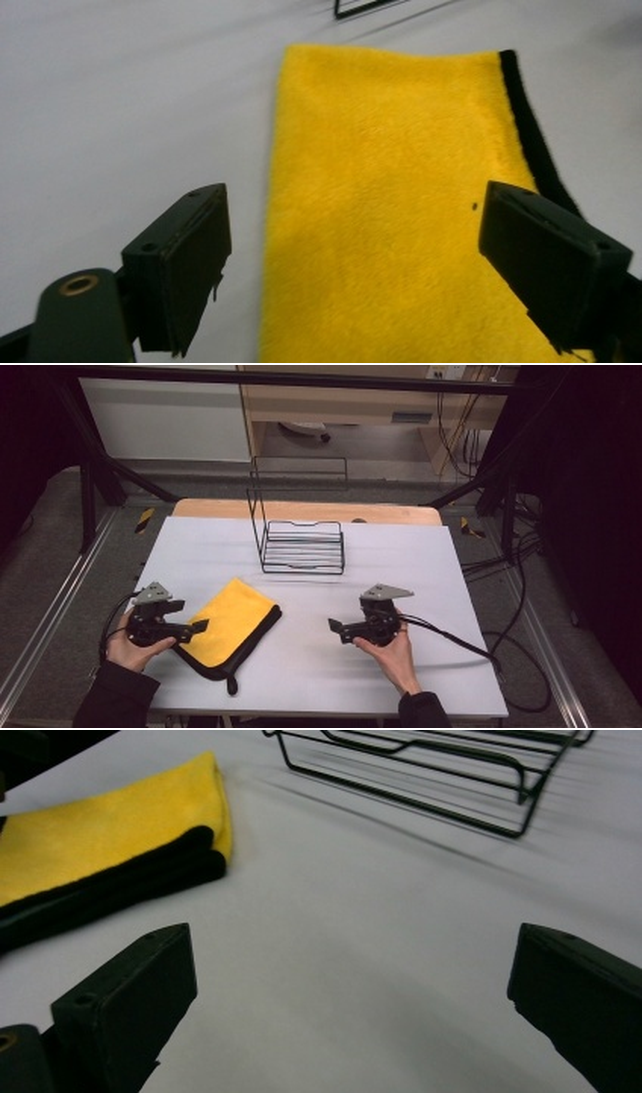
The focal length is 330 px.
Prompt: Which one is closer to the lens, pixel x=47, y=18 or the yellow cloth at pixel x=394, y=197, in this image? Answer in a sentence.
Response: In this photo, of pixel x=47, y=18 and the yellow cloth at pixel x=394, y=197, the one closer to the camera is the yellow cloth at pixel x=394, y=197.

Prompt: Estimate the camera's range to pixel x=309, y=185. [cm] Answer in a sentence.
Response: The camera sees pixel x=309, y=185 at a depth of 17 cm.

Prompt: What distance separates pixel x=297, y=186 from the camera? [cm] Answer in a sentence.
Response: The picture puts pixel x=297, y=186 at a depth of 17 cm.

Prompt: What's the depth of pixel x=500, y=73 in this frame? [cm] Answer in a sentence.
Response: From the lens, pixel x=500, y=73 is about 24 cm away.

